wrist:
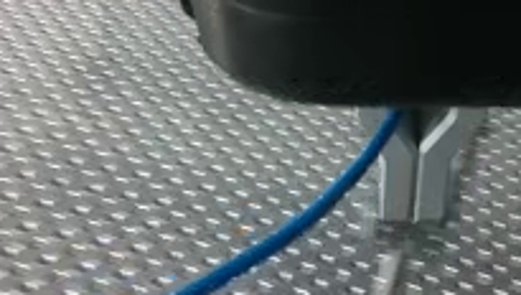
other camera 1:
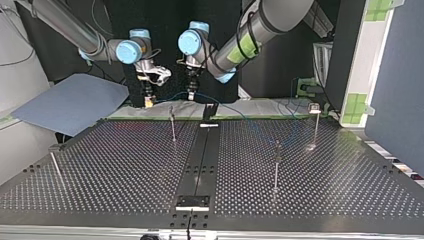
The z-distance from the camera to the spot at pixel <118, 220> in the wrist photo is 17.5 inches.
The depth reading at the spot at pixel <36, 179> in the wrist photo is 18.3 inches.
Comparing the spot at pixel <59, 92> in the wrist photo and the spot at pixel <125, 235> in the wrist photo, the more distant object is the spot at pixel <59, 92> in the wrist photo.
